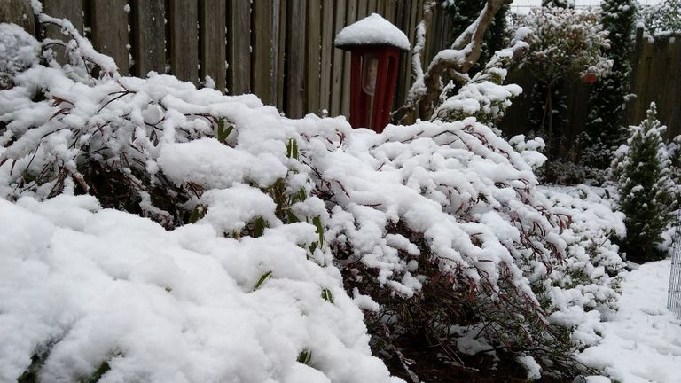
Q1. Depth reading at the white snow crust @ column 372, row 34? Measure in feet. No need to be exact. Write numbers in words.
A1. Seven feet

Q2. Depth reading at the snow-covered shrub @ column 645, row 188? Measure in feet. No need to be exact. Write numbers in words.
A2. Twelve feet

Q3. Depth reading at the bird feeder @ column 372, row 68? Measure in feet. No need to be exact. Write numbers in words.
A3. Seven feet

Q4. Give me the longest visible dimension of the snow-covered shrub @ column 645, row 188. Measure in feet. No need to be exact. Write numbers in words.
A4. Three feet

